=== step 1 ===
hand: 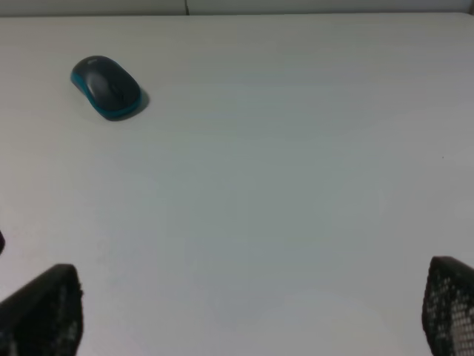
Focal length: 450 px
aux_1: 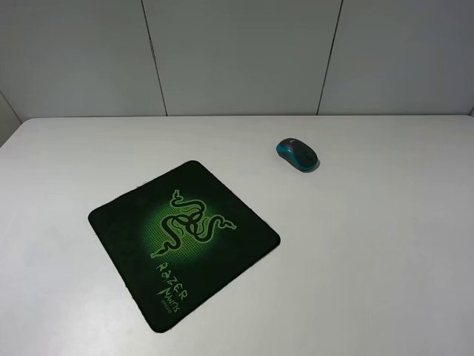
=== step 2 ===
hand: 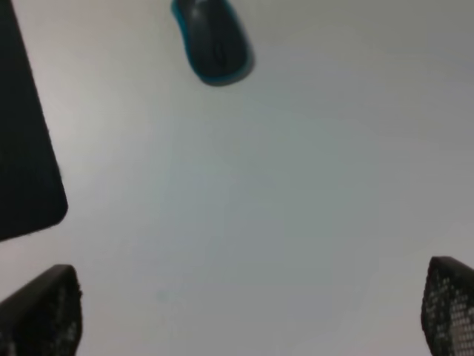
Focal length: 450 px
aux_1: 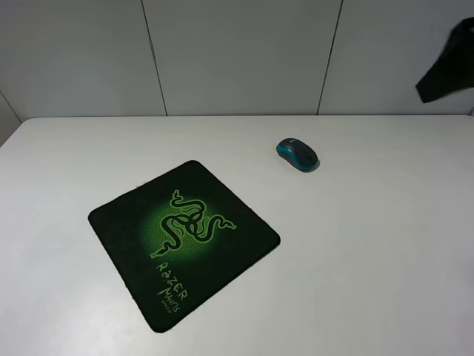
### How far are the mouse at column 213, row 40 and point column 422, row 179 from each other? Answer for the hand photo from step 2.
roughly 0.242 m

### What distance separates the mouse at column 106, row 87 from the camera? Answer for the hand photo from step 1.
roughly 0.506 m

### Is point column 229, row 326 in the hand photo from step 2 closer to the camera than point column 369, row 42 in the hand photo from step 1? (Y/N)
Y

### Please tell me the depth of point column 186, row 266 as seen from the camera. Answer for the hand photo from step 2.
roughly 0.412 m

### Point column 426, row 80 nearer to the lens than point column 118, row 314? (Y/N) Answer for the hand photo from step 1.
N

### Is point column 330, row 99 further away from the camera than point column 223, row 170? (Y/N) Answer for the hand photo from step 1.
Y

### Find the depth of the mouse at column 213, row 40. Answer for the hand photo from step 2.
roughly 0.416 m

